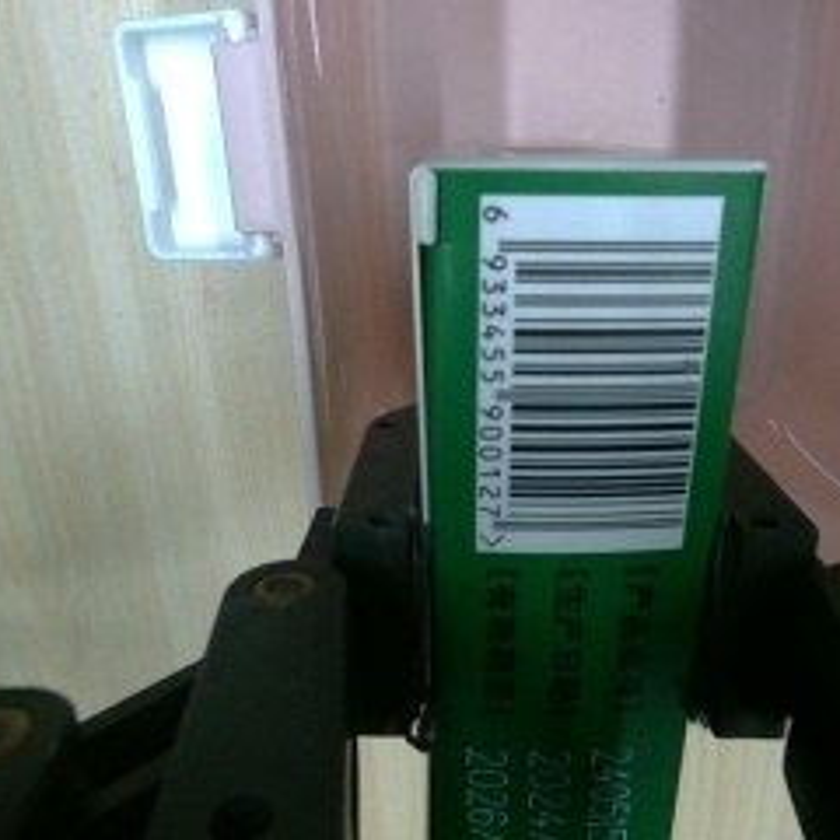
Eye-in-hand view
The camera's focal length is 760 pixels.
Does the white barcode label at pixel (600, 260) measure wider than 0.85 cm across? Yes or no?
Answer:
yes
